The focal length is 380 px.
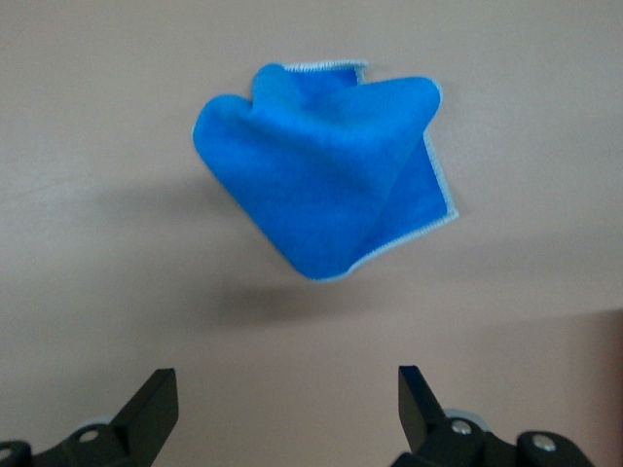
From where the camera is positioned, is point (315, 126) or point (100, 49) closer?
point (315, 126)

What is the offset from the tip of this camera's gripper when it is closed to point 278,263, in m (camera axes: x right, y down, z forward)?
(-0.018, -0.037, 0.144)

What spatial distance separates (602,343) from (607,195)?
0.126 m

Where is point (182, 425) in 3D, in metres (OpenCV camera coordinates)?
(-0.117, 0.169, 0.332)

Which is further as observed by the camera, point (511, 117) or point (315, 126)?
point (511, 117)

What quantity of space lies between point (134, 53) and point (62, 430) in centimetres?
32.9

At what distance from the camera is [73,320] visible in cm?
31.7

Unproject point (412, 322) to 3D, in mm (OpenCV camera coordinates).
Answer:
(82, 73, 314)

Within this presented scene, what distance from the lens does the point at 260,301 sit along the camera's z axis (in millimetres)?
313

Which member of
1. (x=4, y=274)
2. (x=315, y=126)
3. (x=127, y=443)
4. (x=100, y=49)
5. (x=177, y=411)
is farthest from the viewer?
(x=4, y=274)

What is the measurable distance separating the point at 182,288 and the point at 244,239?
0.067 m

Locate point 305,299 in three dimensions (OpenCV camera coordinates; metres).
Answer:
(-0.007, 0.053, 0.312)

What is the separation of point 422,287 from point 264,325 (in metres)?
0.135

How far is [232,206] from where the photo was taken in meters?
0.301

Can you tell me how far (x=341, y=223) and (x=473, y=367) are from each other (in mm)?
175

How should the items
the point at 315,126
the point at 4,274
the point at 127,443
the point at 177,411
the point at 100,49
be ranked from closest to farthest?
the point at 127,443 → the point at 177,411 → the point at 315,126 → the point at 100,49 → the point at 4,274

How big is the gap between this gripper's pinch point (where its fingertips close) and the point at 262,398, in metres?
0.186

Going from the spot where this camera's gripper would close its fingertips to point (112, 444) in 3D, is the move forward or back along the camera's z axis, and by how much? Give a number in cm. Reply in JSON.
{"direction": "back", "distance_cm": 6.4}

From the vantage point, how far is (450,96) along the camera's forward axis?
0.929ft

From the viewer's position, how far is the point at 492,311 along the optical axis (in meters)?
0.311

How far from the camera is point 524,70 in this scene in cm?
27.9

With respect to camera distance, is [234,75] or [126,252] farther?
[126,252]

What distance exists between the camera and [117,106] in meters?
0.288

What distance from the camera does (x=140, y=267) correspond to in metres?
0.309

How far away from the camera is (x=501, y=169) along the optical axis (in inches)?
11.49

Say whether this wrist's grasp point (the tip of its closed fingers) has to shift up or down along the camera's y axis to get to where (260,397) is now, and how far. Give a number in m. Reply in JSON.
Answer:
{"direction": "down", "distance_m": 0.082}

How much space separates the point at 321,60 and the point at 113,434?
0.264 m
